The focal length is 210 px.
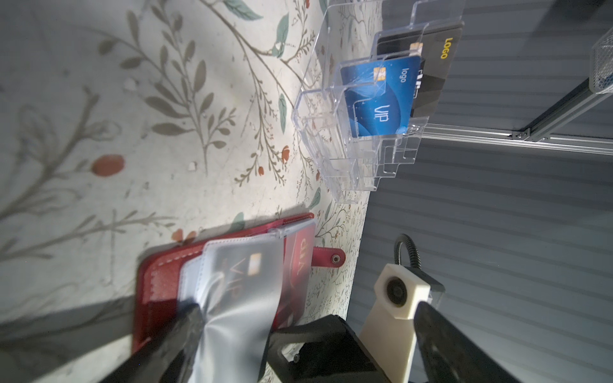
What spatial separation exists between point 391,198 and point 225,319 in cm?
76.9

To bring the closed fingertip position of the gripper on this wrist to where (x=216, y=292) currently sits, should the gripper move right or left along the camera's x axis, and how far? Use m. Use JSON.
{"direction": "left", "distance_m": 0.043}

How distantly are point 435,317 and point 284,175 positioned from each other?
0.116 m

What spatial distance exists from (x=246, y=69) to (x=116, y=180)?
0.238 ft

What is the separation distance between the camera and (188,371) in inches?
3.34

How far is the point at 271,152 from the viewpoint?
13.9 cm

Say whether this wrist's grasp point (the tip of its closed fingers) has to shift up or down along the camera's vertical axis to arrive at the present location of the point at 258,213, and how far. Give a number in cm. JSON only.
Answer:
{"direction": "up", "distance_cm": 3.7}

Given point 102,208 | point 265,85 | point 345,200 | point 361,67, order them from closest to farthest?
point 102,208 → point 265,85 → point 361,67 → point 345,200

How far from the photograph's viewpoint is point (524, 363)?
0.598 m

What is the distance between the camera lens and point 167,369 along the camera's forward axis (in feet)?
0.249

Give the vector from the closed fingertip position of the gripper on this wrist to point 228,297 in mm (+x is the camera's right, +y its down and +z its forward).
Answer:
(-39, -1, 13)

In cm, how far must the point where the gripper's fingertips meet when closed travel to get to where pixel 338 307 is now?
48.3

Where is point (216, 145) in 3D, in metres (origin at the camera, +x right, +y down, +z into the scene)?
(-0.040, -0.019, 0.096)

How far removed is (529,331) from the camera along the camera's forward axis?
1.987 feet

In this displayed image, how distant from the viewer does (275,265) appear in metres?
0.141

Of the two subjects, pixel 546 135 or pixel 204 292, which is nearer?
pixel 204 292

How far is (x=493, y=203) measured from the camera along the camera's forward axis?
0.686 metres

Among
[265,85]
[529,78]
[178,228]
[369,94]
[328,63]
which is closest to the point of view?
[178,228]

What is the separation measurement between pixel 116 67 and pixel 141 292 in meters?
0.067

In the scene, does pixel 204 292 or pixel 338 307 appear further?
pixel 338 307

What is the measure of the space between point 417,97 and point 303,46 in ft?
0.372

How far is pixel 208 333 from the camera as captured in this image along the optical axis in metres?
0.100

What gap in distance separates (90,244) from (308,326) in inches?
5.79

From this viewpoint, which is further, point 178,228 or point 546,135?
point 546,135

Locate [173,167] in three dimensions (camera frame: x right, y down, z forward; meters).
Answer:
(-0.049, -0.008, 0.080)

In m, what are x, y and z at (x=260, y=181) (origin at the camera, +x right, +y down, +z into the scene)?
(-0.029, -0.006, 0.132)

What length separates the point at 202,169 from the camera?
92 mm
